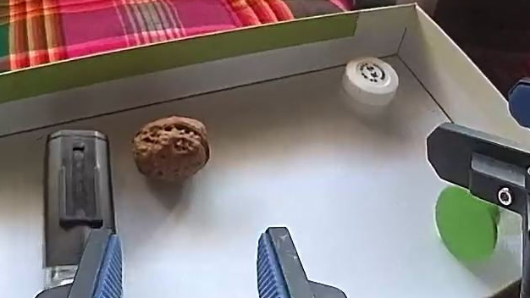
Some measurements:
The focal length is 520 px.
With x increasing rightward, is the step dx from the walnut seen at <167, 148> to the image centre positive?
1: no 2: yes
2: yes
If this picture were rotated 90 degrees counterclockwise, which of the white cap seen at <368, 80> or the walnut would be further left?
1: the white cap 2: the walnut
1: the white cap
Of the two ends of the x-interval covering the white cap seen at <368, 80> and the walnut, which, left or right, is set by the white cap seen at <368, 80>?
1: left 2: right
2: right
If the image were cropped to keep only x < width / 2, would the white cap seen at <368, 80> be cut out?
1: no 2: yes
2: yes
